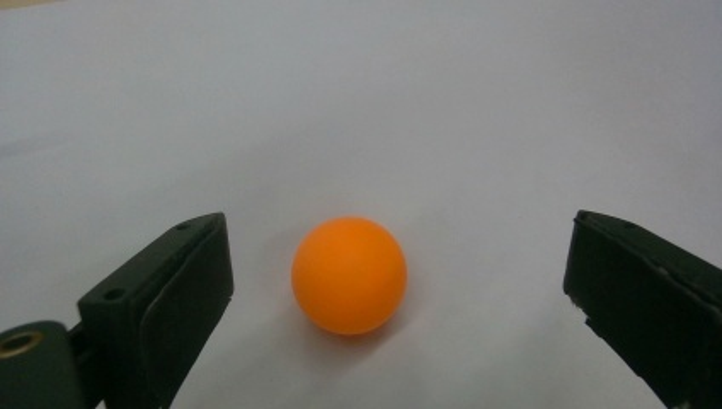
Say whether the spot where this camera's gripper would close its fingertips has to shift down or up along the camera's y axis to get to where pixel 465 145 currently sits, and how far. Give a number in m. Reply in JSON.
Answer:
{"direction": "up", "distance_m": 0.039}

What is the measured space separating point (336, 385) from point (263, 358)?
0.090ft

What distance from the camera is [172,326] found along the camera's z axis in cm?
6.9

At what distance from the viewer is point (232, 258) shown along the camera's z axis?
0.149m

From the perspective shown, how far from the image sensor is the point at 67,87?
7.41 inches

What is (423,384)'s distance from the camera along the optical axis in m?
0.131

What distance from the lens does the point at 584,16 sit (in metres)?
0.300

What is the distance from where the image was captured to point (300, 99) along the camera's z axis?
8.05 inches

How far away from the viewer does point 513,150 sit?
20.3cm

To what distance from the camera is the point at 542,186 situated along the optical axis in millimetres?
191

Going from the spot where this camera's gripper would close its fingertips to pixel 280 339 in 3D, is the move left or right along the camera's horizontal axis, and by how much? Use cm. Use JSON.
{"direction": "left", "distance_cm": 3.9}

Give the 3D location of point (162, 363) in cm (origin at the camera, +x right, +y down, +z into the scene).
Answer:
(-3.6, 2.9, 6.6)

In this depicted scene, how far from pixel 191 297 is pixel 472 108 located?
190 millimetres

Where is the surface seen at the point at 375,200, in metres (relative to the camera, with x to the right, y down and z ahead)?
(0.007, -0.002, 0.173)

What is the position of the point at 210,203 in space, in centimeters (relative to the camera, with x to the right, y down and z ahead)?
(-6.6, 0.0, 16.1)

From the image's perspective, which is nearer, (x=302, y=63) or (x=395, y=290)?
(x=395, y=290)

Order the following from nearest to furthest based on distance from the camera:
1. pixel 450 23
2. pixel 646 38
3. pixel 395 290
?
1. pixel 395 290
2. pixel 450 23
3. pixel 646 38

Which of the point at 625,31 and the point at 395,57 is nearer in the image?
the point at 395,57

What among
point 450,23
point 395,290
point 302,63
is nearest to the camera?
point 395,290

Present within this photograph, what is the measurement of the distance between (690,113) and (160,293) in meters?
0.320

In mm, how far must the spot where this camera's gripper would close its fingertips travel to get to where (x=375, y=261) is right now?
13

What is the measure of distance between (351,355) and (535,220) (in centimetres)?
10.9

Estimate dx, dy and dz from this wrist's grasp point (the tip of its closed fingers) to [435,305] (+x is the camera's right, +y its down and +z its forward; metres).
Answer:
(0.020, 0.033, 0.035)

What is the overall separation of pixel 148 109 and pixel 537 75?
0.774ft

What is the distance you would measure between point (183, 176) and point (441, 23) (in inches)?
8.16

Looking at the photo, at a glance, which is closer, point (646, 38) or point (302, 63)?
point (302, 63)

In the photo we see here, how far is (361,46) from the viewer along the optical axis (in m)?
0.238
